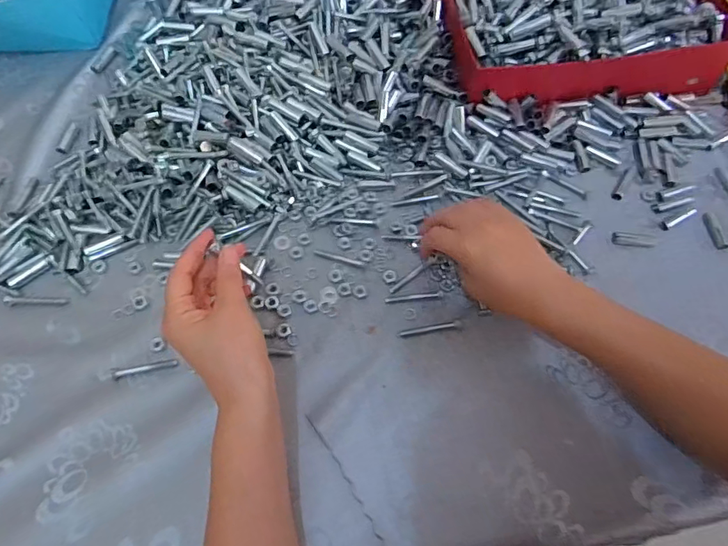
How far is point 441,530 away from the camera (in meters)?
0.40

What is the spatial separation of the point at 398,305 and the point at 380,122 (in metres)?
0.20

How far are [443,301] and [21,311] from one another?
1.332 feet

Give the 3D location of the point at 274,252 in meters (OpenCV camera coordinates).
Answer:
(-0.089, -0.021, 0.495)

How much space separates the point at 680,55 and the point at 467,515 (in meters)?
0.54

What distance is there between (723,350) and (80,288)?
618 millimetres

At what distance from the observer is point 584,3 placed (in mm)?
524

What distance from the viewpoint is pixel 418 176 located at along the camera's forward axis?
1.776 ft

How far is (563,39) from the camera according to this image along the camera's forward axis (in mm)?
512

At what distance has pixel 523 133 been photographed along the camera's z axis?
54.2 cm

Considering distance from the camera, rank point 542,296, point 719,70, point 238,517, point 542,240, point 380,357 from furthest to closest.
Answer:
point 719,70 → point 542,240 → point 380,357 → point 542,296 → point 238,517

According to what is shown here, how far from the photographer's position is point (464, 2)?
0.55 meters

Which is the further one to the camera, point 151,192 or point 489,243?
point 151,192

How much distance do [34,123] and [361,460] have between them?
1.754 feet

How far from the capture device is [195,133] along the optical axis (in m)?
0.52

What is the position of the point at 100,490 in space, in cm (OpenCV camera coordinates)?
(-21.5, 17.7, 40.4)

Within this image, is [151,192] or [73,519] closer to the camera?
[73,519]

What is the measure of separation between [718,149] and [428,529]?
0.52 meters

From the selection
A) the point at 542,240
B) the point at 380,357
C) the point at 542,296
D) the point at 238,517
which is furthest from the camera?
the point at 542,240

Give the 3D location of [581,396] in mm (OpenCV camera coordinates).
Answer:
(193, 110, 439)

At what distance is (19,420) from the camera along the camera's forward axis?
1.414 ft

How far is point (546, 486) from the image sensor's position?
40.9cm

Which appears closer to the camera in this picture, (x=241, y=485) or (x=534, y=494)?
(x=241, y=485)
